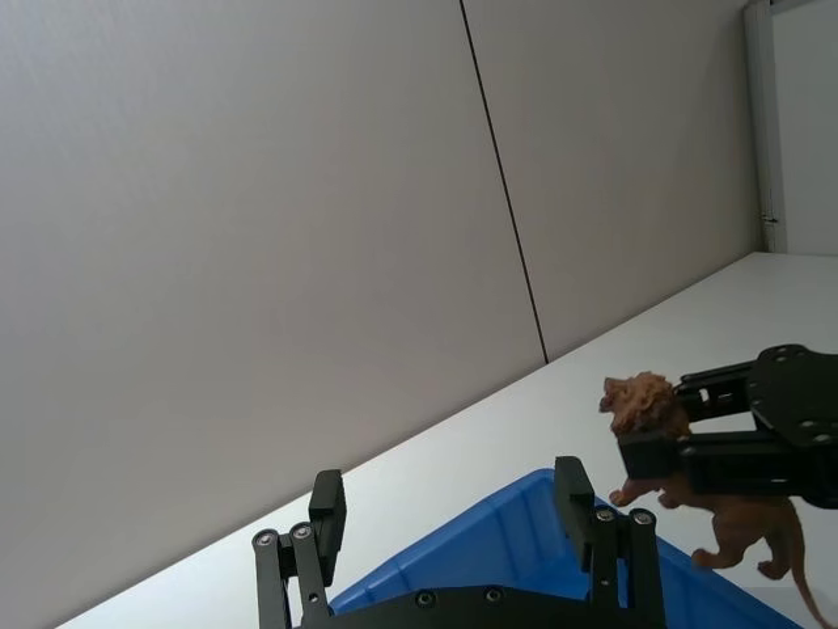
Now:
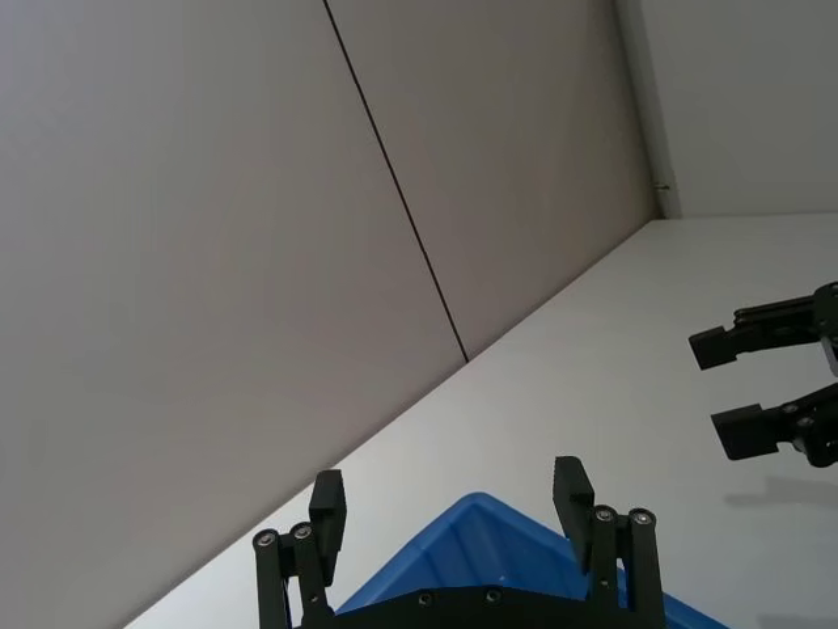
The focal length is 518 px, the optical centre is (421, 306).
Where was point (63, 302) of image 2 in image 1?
[214, 255]
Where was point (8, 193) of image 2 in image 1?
[188, 160]
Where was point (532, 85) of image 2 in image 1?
[647, 106]
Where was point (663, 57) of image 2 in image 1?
[790, 87]
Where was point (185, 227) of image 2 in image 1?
[317, 204]
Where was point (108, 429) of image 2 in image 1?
[232, 367]
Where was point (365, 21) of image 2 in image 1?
[497, 35]
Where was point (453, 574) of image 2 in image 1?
[518, 537]
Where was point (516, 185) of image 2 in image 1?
[618, 201]
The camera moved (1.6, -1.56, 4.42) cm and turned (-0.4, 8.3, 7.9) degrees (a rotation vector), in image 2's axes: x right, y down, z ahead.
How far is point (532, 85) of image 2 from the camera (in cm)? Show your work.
Same point in image 1: (647, 106)
Lens distortion: small
Corrected for the turn = (647, 106) rotated by (0.4, -8.3, -7.9) degrees = (535, 88)
Shift in x = 535 - 532 = 3 px, too small to triangulate
Depth by eye: about 64.0 cm
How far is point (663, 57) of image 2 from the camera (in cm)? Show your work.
Same point in image 1: (790, 87)
Lens distortion: small
Corrected for the turn = (790, 87) rotated by (0.4, -8.3, -7.9) degrees = (658, 61)
Shift in x = 658 - 663 = -5 px, too small to triangulate
Depth by eye: about 69.0 cm
